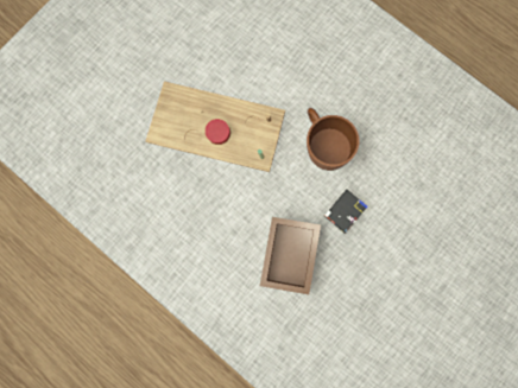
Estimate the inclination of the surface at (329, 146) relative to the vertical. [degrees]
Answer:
90
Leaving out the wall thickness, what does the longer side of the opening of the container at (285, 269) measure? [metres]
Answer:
0.087
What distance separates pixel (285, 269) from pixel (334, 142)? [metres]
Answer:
0.219
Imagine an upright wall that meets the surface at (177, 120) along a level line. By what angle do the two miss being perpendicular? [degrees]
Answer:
0
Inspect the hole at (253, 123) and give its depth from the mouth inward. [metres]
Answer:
0.003
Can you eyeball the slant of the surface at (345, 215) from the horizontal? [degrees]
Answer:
0
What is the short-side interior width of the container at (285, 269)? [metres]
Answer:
0.058
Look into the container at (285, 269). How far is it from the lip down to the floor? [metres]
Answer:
0.029
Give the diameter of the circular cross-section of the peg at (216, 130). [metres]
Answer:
0.040
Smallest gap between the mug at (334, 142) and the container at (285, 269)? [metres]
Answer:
0.088
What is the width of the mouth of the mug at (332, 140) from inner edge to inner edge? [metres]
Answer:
0.074
